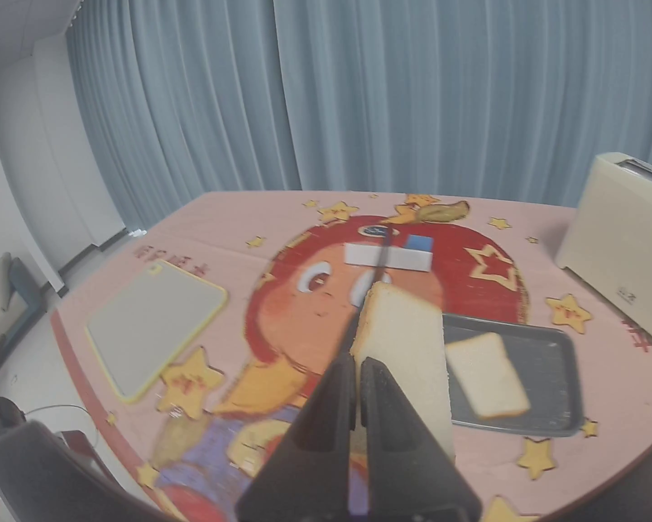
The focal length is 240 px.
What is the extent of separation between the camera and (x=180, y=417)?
0.194 metres

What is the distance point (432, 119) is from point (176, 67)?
1.479 metres

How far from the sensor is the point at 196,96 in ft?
3.572

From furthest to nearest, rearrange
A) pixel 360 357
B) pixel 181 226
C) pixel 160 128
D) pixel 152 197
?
pixel 152 197 → pixel 160 128 → pixel 181 226 → pixel 360 357

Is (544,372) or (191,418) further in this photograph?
(191,418)

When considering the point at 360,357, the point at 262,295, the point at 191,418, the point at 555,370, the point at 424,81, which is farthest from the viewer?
the point at 424,81

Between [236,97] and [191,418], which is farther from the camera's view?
[236,97]

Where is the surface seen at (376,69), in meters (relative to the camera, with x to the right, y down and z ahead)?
(0.169, -0.718, 0.701)

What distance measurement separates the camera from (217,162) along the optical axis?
1.356 m

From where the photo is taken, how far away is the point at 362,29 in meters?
0.635

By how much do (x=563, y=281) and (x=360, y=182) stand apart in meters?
0.942

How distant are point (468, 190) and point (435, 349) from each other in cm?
95.6

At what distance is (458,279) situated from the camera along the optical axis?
265 millimetres

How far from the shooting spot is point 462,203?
0.407 metres

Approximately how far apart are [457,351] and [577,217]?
0.231 m

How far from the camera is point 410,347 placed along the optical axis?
0.343 feet

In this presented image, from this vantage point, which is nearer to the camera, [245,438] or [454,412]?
[454,412]

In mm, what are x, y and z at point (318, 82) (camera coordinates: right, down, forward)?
(-52, -734, 821)

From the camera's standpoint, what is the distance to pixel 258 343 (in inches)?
10.02

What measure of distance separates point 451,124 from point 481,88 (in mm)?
176

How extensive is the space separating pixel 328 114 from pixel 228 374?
993mm

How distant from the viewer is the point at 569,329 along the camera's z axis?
16.7 centimetres

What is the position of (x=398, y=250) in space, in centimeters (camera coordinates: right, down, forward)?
(9.3, -1.3, 29.3)
